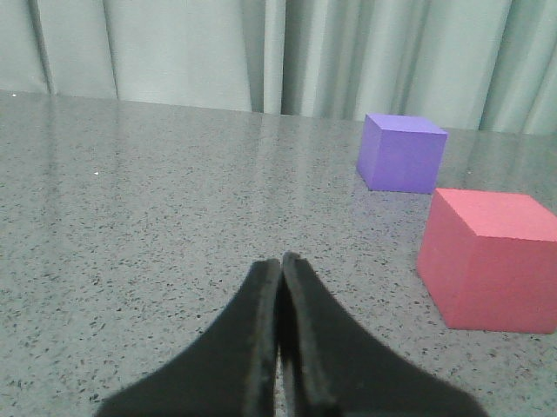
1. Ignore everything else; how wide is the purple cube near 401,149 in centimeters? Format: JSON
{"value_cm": 8.0}
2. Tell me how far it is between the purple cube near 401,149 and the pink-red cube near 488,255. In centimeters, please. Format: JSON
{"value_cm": 18.5}
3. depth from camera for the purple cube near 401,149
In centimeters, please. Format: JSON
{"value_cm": 38.7}
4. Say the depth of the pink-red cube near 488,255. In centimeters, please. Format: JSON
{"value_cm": 21.6}
